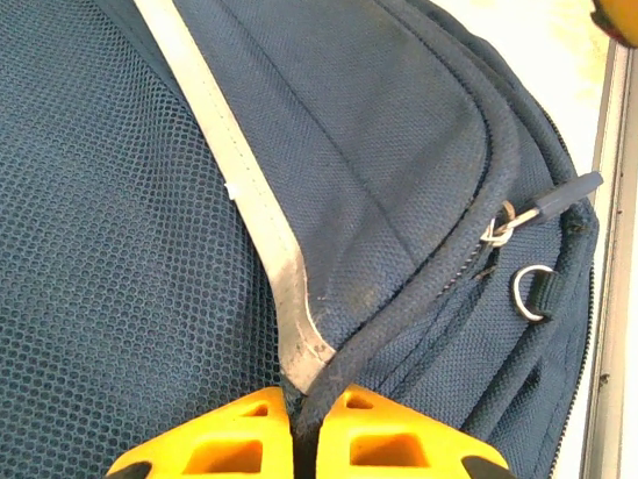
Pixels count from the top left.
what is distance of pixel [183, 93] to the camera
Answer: 131 mm
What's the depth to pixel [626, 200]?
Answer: 272 mm
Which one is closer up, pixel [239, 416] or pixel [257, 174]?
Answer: Pixel [239, 416]
